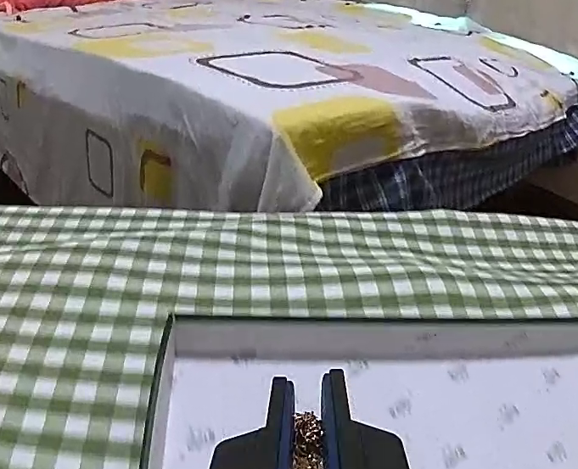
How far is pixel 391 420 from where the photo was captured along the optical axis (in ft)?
0.992

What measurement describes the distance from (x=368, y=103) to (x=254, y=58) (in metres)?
0.266

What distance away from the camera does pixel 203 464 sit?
264 mm

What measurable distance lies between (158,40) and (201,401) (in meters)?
0.838

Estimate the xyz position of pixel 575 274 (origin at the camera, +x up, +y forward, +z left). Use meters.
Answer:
(-0.039, 0.491, -0.303)

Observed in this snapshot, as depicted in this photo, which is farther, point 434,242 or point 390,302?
point 434,242

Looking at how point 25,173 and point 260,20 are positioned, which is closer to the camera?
point 25,173

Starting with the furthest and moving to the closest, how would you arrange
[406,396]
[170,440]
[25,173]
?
[25,173], [406,396], [170,440]

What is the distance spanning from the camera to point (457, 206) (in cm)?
99.4

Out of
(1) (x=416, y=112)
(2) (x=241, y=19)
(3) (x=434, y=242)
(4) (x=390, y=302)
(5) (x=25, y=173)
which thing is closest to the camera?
(4) (x=390, y=302)

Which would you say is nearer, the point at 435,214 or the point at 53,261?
the point at 53,261

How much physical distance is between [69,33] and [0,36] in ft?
0.988

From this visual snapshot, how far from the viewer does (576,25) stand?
4.562 feet

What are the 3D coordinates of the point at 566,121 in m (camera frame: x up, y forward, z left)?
(0.349, 1.381, -0.827)

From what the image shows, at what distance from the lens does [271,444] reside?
9.2 centimetres

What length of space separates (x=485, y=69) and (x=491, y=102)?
0.229m

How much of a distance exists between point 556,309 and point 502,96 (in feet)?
2.733

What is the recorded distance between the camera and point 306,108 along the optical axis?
628 millimetres

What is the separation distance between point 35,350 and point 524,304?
390 mm

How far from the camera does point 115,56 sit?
0.794m

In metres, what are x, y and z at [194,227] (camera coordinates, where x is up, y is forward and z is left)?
(0.007, 0.494, 0.090)

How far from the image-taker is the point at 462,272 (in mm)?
447

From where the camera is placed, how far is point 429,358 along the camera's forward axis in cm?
35.2
